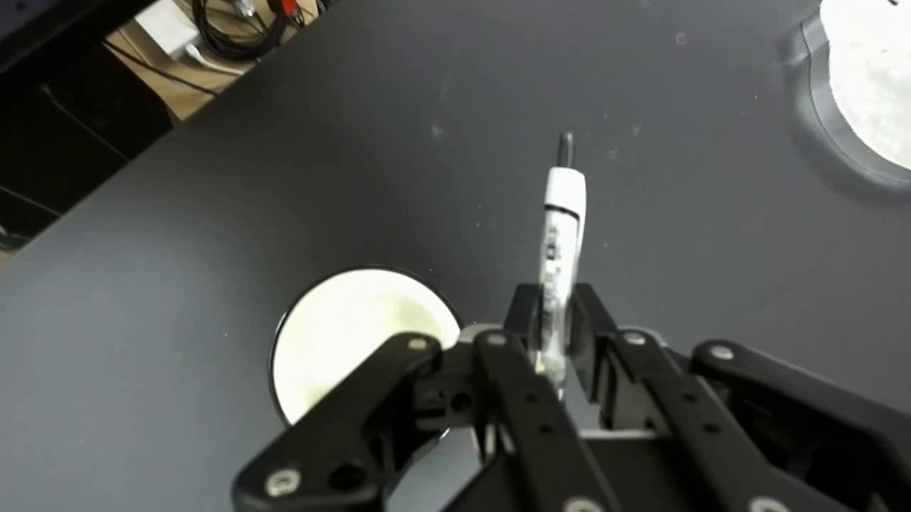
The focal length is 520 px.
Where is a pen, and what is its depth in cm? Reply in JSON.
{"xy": [559, 259], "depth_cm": 15.9}
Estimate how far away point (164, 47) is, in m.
1.082
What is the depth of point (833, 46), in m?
0.398
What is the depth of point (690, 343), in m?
0.359
